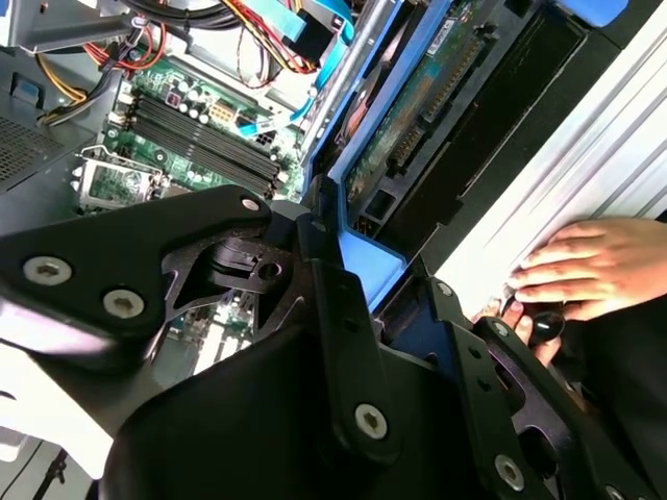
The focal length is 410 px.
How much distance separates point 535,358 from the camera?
0.114 m

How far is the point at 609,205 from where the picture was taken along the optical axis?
41.8 cm

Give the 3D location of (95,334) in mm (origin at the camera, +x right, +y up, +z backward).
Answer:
(-35, -13, -61)

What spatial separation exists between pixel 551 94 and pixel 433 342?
156 mm

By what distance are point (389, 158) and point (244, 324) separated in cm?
38.8

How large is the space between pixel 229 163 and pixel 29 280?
0.323 m

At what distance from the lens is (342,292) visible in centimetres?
9.1

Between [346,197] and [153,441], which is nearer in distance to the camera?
[153,441]

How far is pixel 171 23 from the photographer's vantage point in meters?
0.277

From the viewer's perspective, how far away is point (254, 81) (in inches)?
13.43

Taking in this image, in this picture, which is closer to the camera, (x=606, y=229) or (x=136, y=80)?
(x=136, y=80)

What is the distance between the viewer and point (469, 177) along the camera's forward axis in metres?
0.128

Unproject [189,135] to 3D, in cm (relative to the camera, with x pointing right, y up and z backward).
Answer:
(-12.5, 9.8, -35.8)

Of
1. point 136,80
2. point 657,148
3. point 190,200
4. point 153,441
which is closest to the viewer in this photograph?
point 153,441

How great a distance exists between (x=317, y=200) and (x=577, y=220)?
1.274 ft

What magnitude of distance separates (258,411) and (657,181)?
1.588ft

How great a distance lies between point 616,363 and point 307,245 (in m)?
0.701

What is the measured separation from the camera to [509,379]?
10.9 centimetres

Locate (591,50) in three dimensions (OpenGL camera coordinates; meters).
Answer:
(0.118, 0.090, -0.185)

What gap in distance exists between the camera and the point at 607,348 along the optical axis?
2.115 ft

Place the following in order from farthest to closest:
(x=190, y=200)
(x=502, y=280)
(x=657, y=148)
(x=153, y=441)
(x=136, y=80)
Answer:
(x=502, y=280)
(x=657, y=148)
(x=136, y=80)
(x=190, y=200)
(x=153, y=441)

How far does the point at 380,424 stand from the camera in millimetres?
66

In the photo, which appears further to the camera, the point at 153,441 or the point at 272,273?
the point at 272,273
